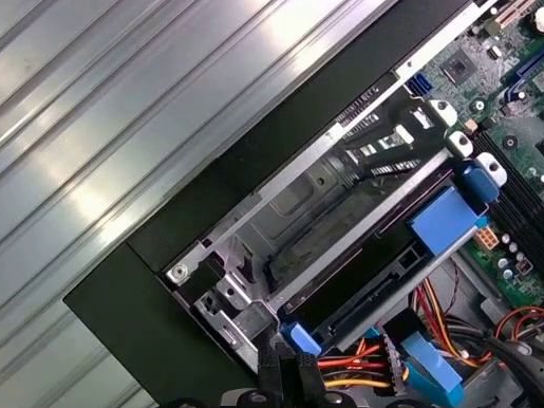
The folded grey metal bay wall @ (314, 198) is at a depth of 0.340m.
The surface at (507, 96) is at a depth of 0.321m.
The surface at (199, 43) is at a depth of 0.338m.
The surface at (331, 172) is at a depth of 0.341m.
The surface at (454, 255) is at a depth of 0.344m.
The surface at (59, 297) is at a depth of 0.335m.
